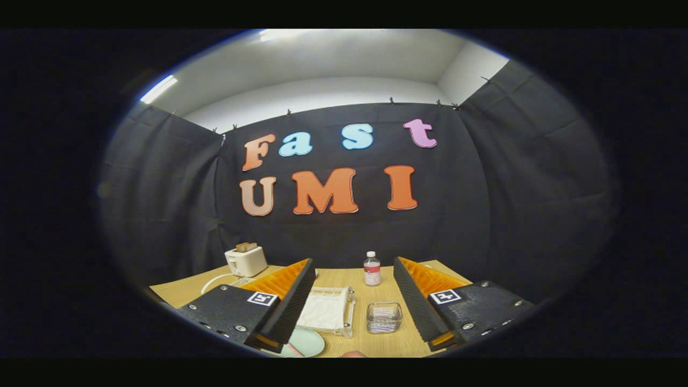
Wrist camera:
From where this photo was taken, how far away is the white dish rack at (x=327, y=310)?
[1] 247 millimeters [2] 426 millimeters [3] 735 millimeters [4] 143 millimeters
2
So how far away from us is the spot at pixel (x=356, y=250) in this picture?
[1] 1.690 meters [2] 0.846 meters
2
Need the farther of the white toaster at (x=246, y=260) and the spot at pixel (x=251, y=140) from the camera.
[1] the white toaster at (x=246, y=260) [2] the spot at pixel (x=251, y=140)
2
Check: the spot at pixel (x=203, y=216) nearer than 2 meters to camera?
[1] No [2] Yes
2
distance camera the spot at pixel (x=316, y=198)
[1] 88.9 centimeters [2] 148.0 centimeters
1
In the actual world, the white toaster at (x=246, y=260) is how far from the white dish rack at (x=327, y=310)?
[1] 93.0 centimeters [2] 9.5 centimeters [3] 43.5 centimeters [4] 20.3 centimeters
3
